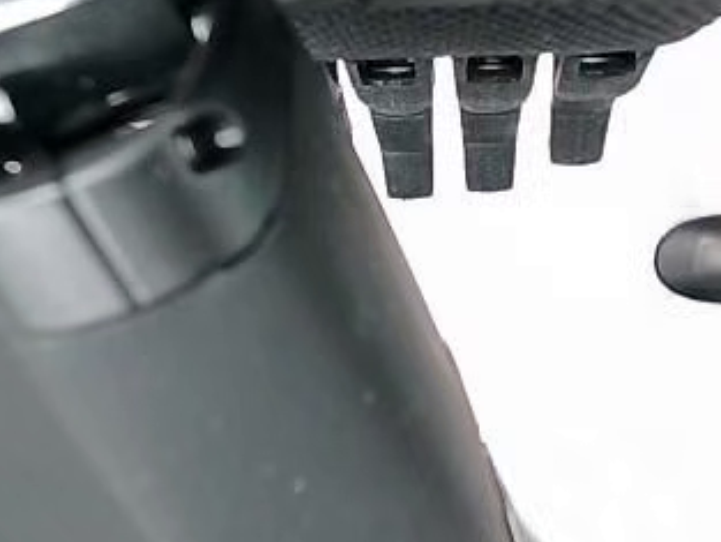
The z-distance from the camera to pixel [38, 300] is 6 centimetres.
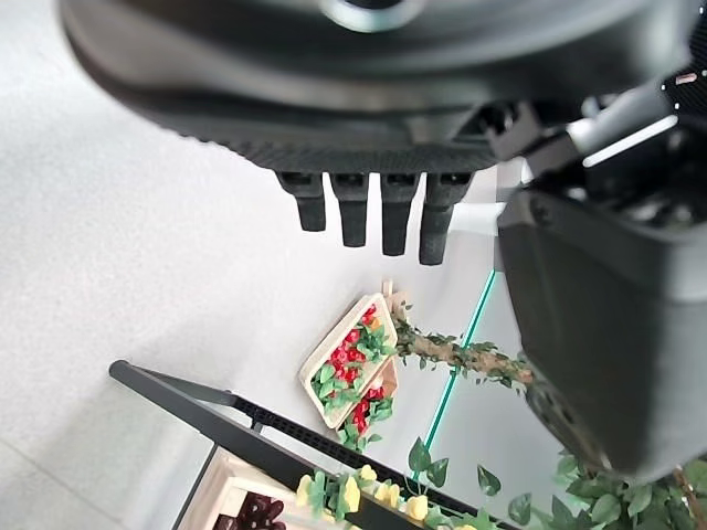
The z-distance from the camera to pixel [281, 310] is 91 centimetres.
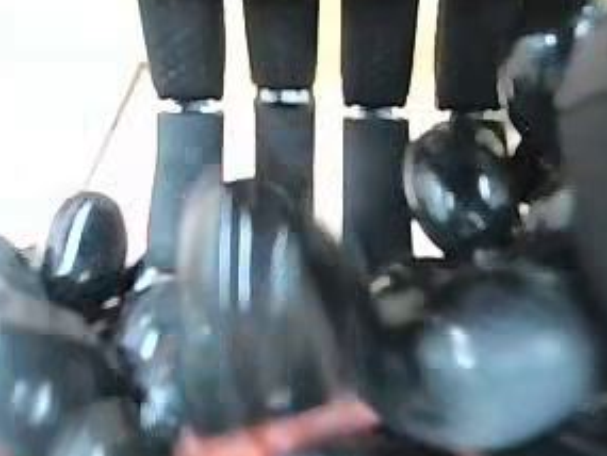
The z-distance from the camera to pixel [205, 192] is 7 centimetres.
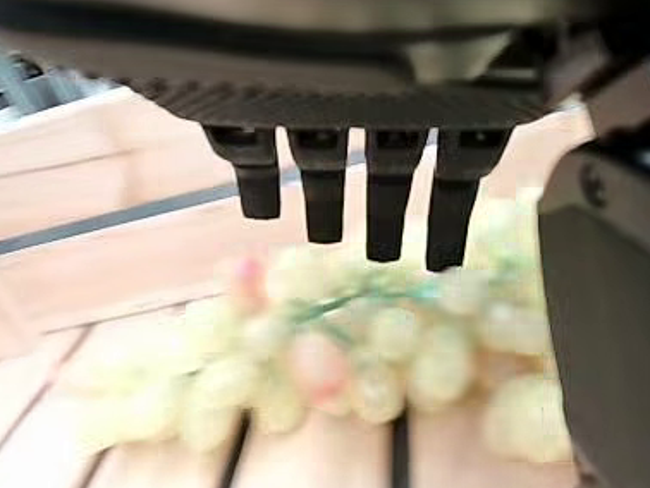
The z-distance from the camera to pixel [552, 55] is 6 centimetres.
